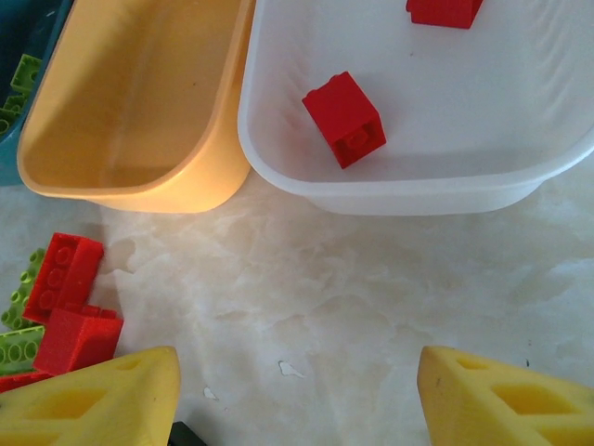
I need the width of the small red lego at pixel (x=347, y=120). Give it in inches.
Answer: 1.3 in.
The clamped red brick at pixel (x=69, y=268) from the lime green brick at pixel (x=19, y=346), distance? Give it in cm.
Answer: 6.8 cm.
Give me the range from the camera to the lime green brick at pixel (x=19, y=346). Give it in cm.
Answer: 25.9 cm.
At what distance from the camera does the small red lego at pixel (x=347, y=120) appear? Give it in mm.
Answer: 202 mm.
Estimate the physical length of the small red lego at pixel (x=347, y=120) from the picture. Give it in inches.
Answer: 1.9 in.
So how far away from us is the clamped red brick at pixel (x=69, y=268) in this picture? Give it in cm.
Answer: 25.5 cm.
